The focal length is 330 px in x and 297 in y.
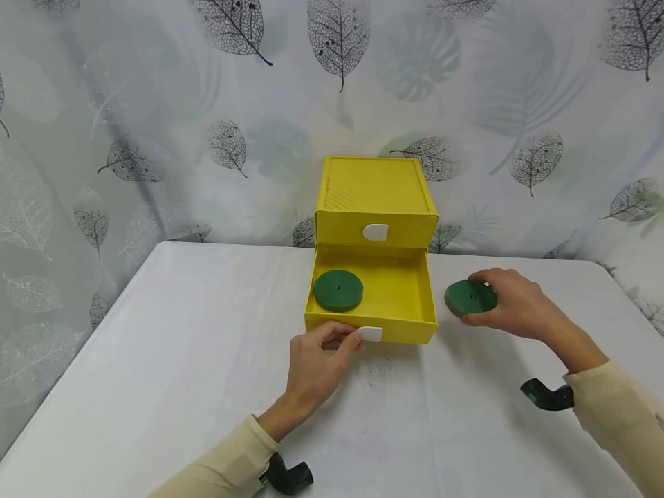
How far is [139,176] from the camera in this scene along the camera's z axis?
0.647m

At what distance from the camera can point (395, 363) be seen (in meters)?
0.539

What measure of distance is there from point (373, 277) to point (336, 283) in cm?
7.5

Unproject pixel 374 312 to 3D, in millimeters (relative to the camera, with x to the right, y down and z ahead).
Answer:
(69, 112, 523)

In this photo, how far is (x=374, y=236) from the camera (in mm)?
515

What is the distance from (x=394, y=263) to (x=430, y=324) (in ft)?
0.548

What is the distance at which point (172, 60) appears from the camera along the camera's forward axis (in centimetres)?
52.0

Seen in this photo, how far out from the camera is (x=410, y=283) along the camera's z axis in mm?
568

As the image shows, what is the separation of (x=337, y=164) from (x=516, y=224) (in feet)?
1.376

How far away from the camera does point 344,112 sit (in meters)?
0.581

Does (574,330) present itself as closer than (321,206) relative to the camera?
Yes

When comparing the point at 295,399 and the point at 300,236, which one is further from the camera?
the point at 300,236

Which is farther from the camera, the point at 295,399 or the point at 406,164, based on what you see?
the point at 406,164

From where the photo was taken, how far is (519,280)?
0.451 m

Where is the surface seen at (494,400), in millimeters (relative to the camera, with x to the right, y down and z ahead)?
(244, 253, 494)

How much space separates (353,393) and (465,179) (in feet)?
1.635

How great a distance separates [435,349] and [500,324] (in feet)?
0.511

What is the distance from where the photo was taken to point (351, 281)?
0.546 m

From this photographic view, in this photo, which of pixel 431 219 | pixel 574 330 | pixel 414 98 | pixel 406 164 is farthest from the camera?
pixel 406 164

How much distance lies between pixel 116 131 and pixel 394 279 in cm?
57.6

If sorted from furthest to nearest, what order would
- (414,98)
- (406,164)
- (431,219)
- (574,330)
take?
(406,164), (414,98), (431,219), (574,330)

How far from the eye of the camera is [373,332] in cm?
45.4

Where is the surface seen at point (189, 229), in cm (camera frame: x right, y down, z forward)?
(-32.7, -5.1, 74.5)
